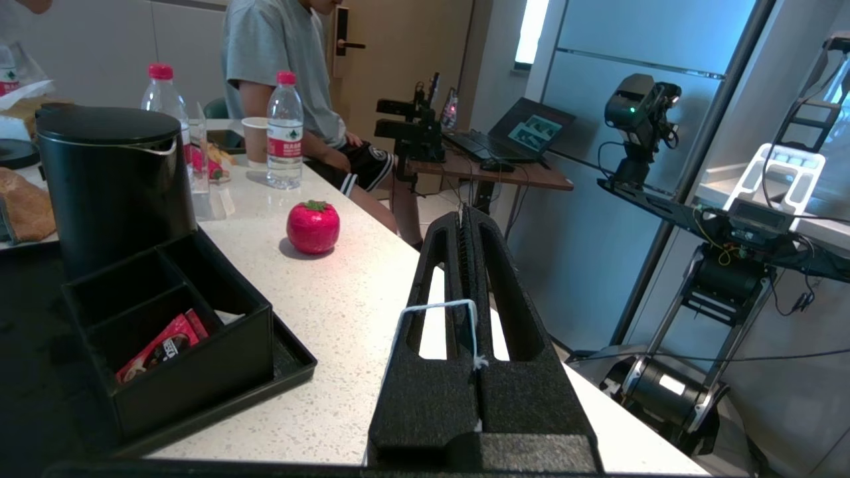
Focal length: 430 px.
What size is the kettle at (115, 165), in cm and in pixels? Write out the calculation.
True size ≈ 16.1 cm
Endpoints: (103, 107), (134, 253)
Size in the image = √((134 − 103)² + (253 − 107)²) = 149 px
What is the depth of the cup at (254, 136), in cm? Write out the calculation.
True size ≈ 10.1 cm
Endpoints: (254, 117), (254, 166)
Size in the image = 166 − 117 = 49 px
Depth = focal length × true size / size in the image = 430 × 10.1 / 49 = 88.6 cm
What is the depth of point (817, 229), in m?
0.937
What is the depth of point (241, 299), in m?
0.378
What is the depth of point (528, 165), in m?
1.397
